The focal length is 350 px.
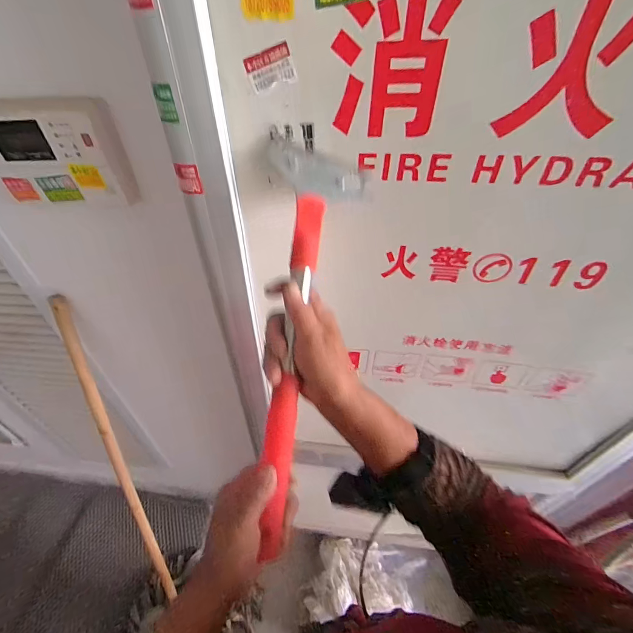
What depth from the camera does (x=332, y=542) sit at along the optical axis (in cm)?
122.2

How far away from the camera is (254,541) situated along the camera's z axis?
30.0 centimetres

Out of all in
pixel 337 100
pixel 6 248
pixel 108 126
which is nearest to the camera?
pixel 337 100

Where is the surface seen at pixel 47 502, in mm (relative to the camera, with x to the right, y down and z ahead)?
(-1118, 775, 1361)

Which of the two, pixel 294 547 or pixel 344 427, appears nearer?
pixel 344 427

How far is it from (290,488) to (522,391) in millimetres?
421

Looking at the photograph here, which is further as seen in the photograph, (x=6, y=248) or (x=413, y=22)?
(x=6, y=248)

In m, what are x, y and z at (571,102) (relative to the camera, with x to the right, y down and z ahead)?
(0.207, -0.175, 0.299)

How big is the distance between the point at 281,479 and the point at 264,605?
3.984 ft

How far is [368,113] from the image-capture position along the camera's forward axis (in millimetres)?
317

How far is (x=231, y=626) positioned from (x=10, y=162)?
4.589 ft

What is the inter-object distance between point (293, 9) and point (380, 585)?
1.427 m

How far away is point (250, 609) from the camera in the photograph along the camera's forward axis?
1154 mm

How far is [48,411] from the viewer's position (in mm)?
1153

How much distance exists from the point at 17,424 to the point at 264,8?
1432 millimetres

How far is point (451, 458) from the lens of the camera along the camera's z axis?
0.354 metres

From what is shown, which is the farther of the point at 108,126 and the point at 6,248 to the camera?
the point at 6,248

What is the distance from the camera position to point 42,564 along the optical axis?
1298mm

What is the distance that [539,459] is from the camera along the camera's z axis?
720 mm

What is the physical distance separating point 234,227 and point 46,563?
5.714 feet

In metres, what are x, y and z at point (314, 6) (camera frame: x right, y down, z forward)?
(-0.002, -0.233, 0.265)

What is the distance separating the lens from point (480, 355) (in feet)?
1.697

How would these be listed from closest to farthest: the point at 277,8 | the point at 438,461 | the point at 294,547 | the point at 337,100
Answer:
the point at 277,8 < the point at 337,100 < the point at 438,461 < the point at 294,547
